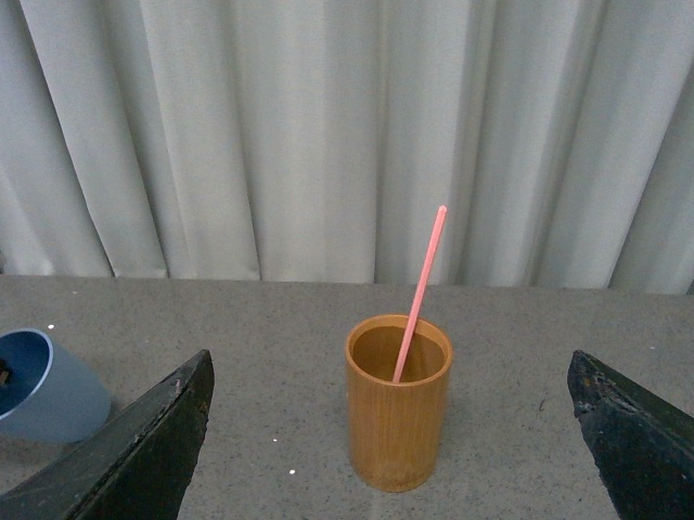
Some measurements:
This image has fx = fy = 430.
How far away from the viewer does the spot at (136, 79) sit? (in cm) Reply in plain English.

From the lens, the spot at (136, 79) is about 53.3 cm away.

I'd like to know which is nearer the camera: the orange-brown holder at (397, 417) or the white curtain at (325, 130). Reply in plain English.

Of the orange-brown holder at (397, 417) and the white curtain at (325, 130), the lower depth value goes to the orange-brown holder.

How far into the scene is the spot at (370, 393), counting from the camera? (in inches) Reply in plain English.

The camera is separated from the spot at (370, 393) by 12.5 in.

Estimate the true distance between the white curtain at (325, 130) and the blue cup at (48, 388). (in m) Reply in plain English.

Going straight from the white curtain at (325, 130) to the blue cup at (48, 388) covers 0.382 m.

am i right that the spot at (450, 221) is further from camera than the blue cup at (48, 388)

yes

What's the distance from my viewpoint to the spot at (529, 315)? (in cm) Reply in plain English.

In this image, the depth of the spot at (529, 315) is roughly 57.9 cm.

